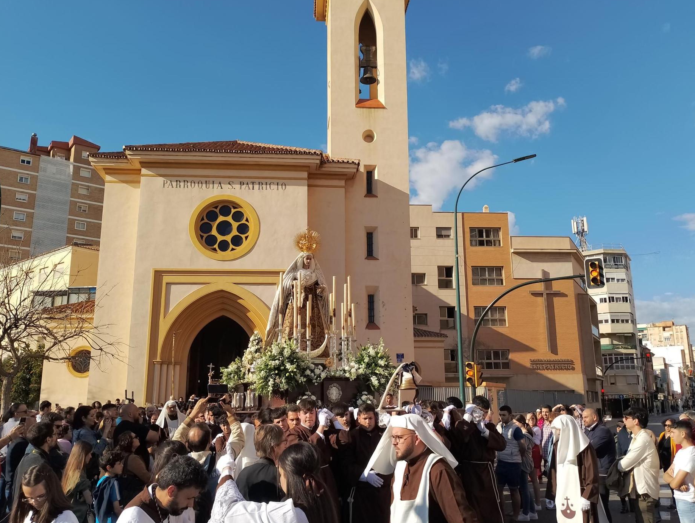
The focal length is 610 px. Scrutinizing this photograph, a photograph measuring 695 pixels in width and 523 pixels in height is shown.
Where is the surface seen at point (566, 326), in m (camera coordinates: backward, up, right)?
(-39.85, -4.22, 14.24)

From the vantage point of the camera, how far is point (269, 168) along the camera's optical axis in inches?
935

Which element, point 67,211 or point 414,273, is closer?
point 414,273

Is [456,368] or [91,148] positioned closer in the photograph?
[456,368]

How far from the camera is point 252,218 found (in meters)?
23.4

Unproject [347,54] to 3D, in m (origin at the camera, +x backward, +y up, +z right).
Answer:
(-26.73, 8.98, 0.00)

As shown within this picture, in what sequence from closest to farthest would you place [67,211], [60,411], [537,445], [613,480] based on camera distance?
[613,480] → [60,411] → [537,445] → [67,211]

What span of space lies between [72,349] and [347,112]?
578 inches

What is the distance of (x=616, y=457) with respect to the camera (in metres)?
8.91

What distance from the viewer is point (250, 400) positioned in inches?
597

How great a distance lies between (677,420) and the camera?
22.6 feet

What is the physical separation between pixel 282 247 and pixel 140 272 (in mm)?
5205

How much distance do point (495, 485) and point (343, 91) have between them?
21.7 metres

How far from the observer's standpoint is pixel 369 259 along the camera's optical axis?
2457 centimetres

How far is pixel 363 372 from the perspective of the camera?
46.6 feet

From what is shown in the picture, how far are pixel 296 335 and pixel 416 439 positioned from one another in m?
11.3

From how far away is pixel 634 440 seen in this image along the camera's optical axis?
24.2 feet

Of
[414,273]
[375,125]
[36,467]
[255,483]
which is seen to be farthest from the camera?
[414,273]

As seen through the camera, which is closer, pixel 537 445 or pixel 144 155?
pixel 537 445

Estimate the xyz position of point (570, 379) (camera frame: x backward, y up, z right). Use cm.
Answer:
(-3897, -753, 1421)

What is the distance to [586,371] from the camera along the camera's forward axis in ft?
138

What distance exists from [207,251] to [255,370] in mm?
9971

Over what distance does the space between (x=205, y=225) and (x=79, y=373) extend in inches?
292
